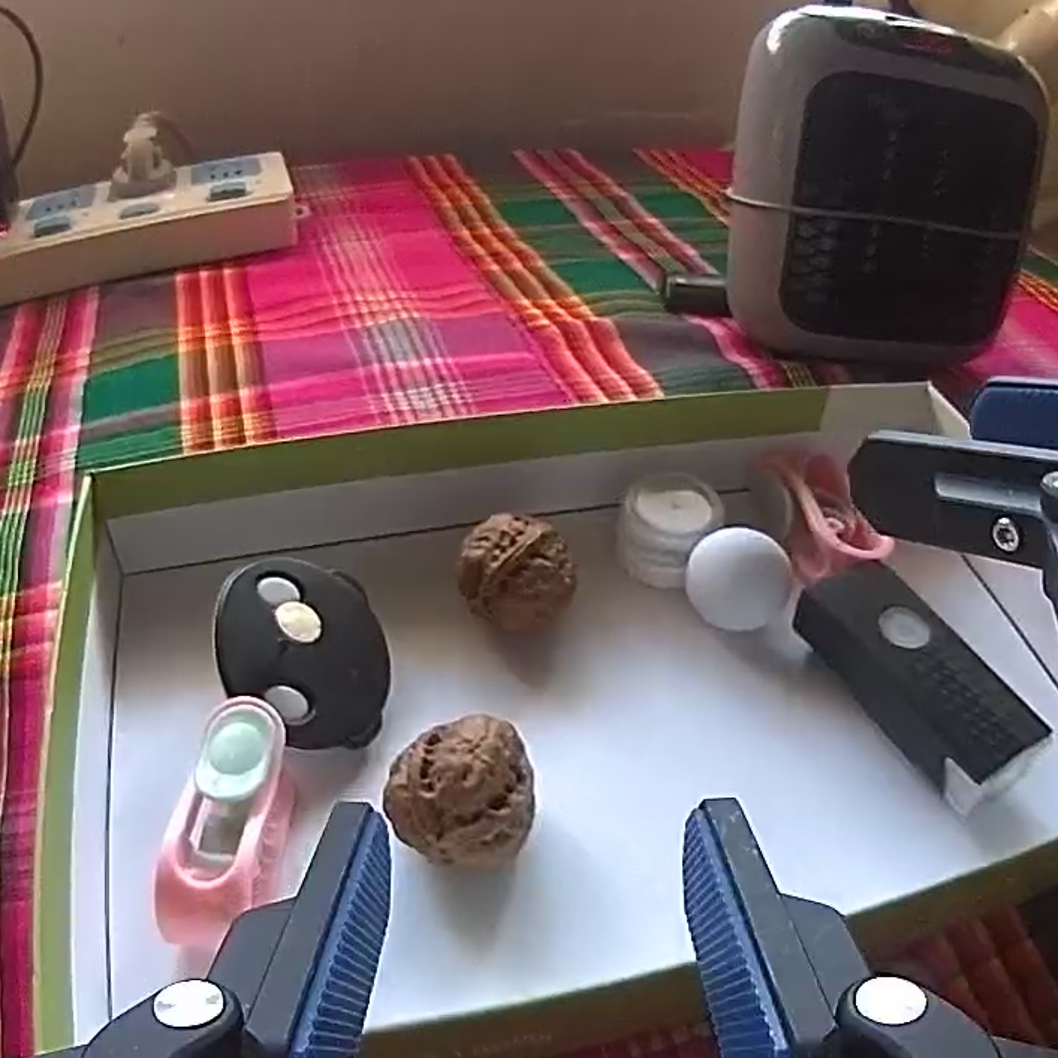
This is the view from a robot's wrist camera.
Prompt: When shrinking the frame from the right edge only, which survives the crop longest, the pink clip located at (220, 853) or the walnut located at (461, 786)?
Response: the pink clip

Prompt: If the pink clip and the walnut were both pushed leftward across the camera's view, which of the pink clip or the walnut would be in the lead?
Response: the pink clip

